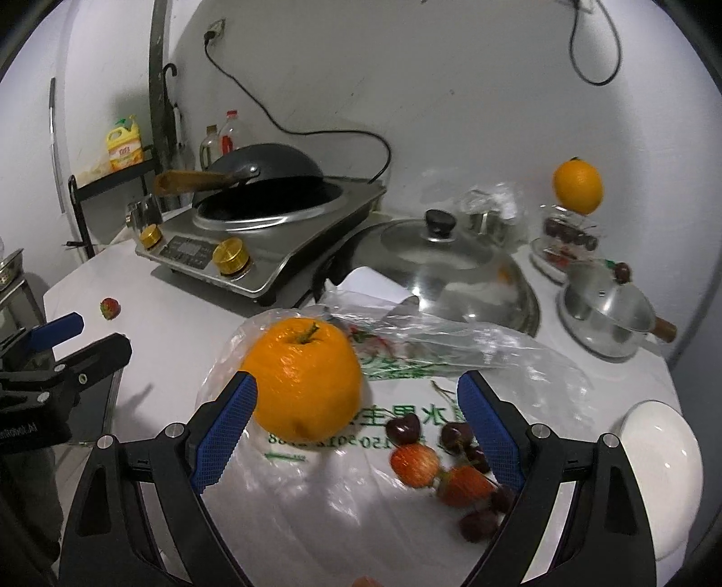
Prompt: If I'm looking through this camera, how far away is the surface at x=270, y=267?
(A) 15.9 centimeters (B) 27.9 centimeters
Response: (B) 27.9 centimeters

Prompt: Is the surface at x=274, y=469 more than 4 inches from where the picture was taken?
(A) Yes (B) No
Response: (A) Yes

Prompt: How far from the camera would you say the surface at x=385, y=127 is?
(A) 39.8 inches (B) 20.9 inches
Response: (B) 20.9 inches

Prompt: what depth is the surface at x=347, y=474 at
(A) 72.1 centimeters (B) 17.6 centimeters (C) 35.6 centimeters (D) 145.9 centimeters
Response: (B) 17.6 centimeters

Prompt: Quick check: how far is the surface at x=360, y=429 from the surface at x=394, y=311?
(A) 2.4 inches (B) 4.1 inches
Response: (B) 4.1 inches

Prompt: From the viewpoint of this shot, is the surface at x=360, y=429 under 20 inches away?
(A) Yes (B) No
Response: (A) Yes

